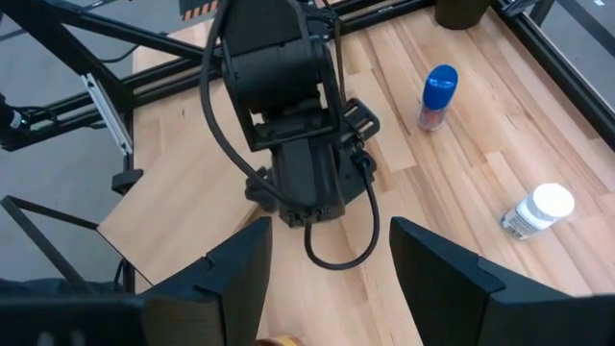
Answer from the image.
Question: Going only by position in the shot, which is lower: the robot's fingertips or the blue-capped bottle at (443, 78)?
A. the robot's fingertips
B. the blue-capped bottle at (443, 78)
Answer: A. the robot's fingertips

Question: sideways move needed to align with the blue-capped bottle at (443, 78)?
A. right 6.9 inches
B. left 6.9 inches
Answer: A. right 6.9 inches

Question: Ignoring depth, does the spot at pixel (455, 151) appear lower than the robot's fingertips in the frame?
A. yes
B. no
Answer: B. no

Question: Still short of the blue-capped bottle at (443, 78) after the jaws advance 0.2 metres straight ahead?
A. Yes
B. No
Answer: A. Yes

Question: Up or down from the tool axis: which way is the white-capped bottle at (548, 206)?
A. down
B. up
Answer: A. down

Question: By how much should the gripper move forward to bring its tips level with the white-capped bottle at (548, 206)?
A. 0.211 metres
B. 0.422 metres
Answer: A. 0.211 metres

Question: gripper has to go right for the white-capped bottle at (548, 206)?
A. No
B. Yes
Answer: B. Yes

